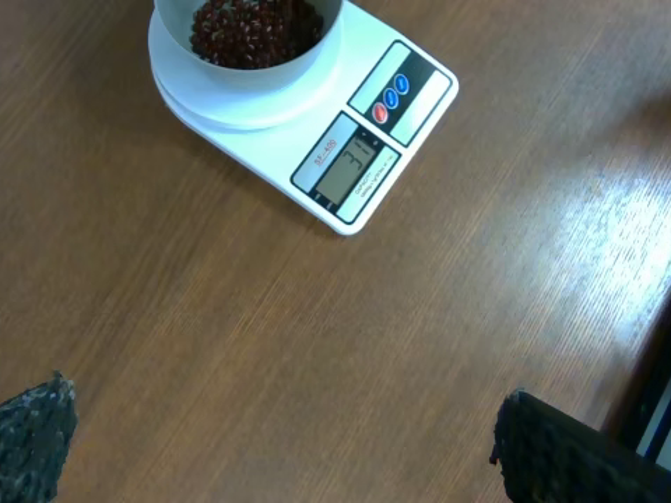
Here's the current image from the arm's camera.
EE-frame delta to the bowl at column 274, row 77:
left: 1.2 cm / up: 4.5 cm / forward: 23.9 cm
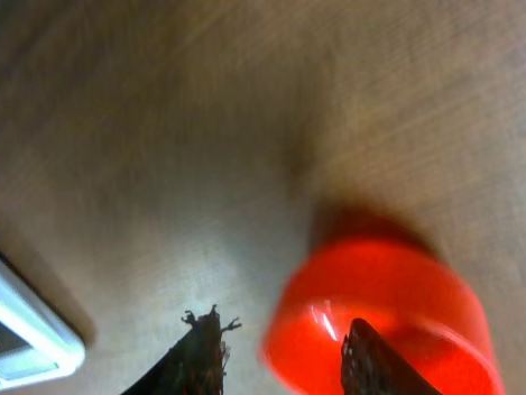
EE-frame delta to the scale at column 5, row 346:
left: 14.2 cm / down: 7.0 cm / forward: 6.2 cm
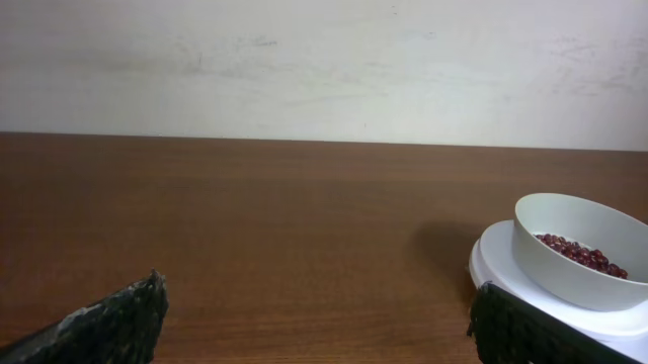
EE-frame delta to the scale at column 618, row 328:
right: 23.0 cm / down: 14.2 cm / forward: 10.8 cm
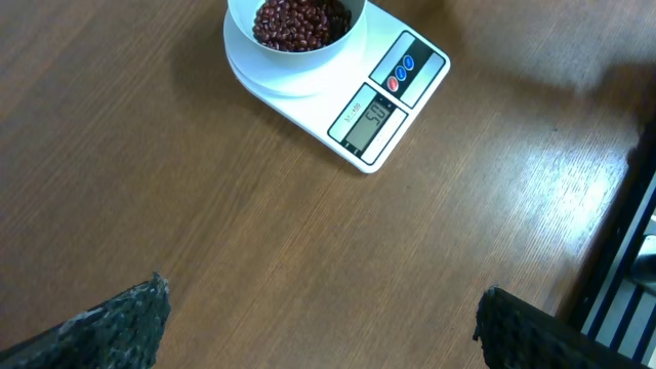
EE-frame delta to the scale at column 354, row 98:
right: 2.5 cm / up: 0.3 cm / forward: 26.4 cm
